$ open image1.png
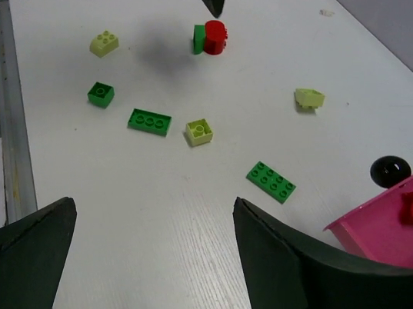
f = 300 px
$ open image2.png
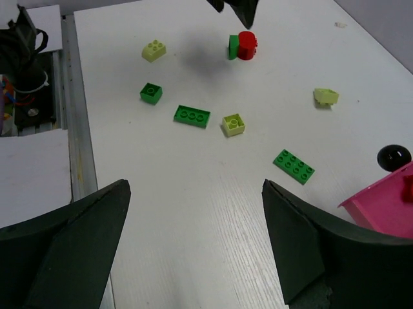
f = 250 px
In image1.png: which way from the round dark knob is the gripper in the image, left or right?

left

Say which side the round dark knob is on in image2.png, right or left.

right

